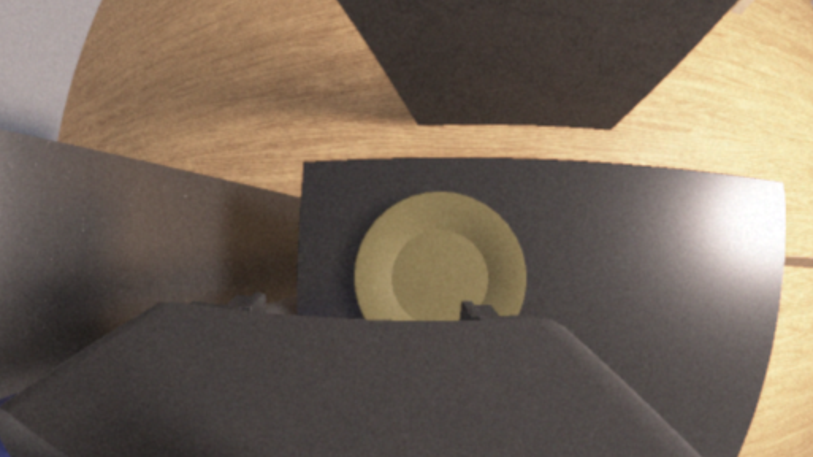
remaining stroke from the gripper tips to the plate near (438, 261) ... 0.267m.
TCP to the surface at (435, 226) along tool axis ... 0.275m.
the surface at (639, 175) in-plane fingertip correction ... Right: 0.338m and up: 0.075m.
